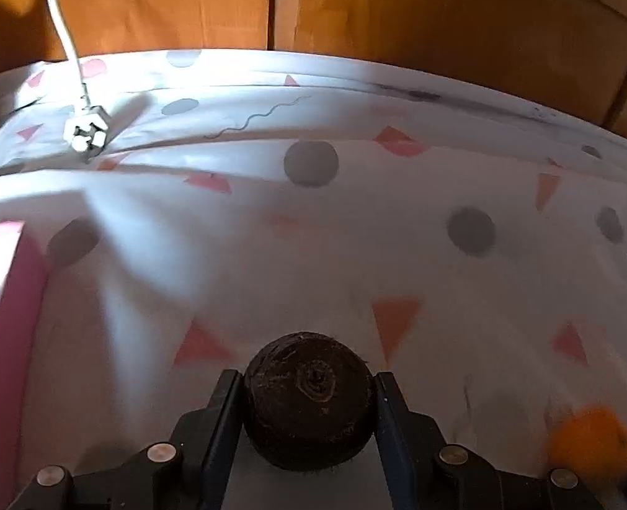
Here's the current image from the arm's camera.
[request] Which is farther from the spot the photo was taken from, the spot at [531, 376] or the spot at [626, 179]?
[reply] The spot at [626, 179].
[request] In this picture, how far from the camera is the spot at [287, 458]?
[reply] Approx. 0.096 m.
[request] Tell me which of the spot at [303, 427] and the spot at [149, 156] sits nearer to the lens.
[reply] The spot at [303, 427].
